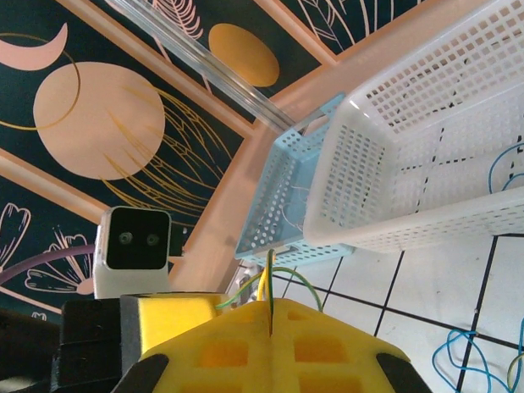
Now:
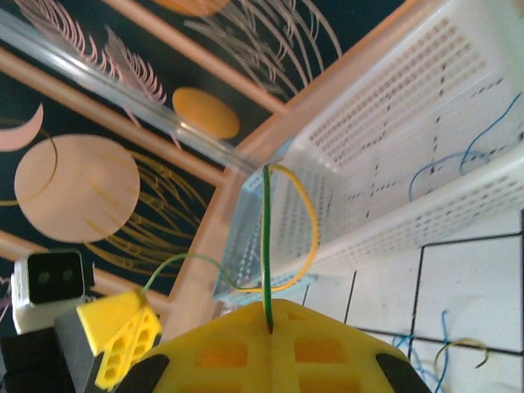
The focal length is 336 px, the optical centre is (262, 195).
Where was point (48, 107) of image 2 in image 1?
[73, 26]
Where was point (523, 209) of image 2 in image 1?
out of view
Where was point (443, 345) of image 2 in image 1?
[516, 351]
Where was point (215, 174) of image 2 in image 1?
[244, 124]
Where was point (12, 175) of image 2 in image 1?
[31, 98]
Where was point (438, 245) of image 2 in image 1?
[519, 236]
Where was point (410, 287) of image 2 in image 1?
[474, 278]
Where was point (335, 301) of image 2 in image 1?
[375, 279]
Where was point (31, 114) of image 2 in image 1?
[55, 33]
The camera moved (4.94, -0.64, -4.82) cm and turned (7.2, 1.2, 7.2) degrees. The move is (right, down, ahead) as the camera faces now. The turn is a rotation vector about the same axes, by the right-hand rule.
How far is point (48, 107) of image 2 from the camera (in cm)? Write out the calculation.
Same point in image 1: (73, 26)
Lens distortion: small
With the camera's turn undone = (73, 26) rotated by (-7.2, -1.2, -7.2) degrees = (57, 98)
Disparity in x = 57 - 48 = 9 px, too small to triangulate
Estimated depth ≈ 75.6 cm
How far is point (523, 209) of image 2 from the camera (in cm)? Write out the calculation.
Same point in image 1: out of view, so can't triangulate
Estimated depth ≈ 29.6 cm
